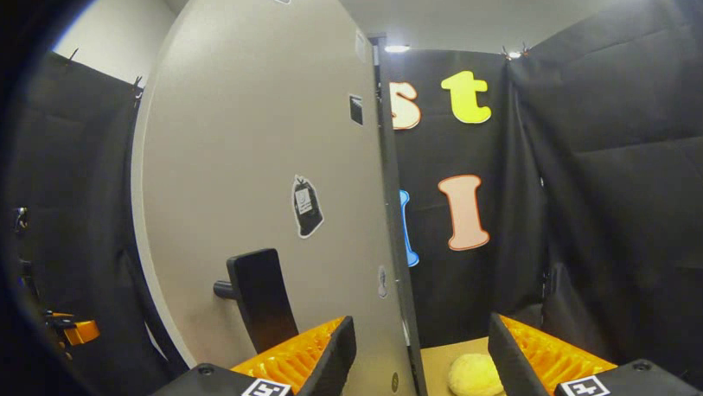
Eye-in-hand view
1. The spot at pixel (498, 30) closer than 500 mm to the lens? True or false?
False
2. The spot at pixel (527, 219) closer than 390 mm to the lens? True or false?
False
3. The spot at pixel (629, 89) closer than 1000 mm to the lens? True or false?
True
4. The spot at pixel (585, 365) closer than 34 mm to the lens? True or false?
False
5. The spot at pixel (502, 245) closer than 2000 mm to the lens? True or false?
True
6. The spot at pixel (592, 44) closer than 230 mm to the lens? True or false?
False
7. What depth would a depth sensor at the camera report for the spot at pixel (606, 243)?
557 mm
